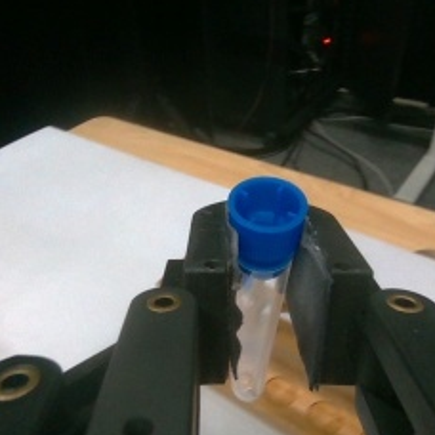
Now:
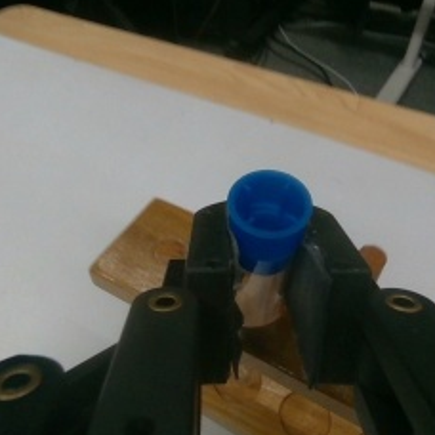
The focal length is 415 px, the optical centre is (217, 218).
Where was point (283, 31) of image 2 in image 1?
[317, 124]
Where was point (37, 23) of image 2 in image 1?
[113, 130]
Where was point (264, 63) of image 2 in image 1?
[297, 155]
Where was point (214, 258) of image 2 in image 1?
on the gripper
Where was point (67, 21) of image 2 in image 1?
[136, 129]
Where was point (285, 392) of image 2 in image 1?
[269, 379]
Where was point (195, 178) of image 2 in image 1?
hidden
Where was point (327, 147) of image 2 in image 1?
hidden
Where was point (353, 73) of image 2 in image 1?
[382, 161]
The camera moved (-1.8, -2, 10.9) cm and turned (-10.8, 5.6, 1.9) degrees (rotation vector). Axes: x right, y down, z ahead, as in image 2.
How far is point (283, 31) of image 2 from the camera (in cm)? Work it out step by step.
Same point in image 1: (317, 124)
Lens distortion: small
Corrected for the turn = (317, 124) rotated by (10.8, -5.6, -1.9) degrees = (275, 37)
Shift in x = 275 − 283 = -8 px, too small to triangulate
Estimated depth ≈ 175.6 cm
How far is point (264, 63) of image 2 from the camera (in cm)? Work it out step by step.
Same point in image 1: (297, 155)
Lens distortion: small
Corrected for the turn = (297, 155) rotated by (10.8, -5.6, -1.9) degrees = (255, 71)
Shift in x = 255 − 264 = -9 px, too small to triangulate
Estimated depth ≈ 158.7 cm
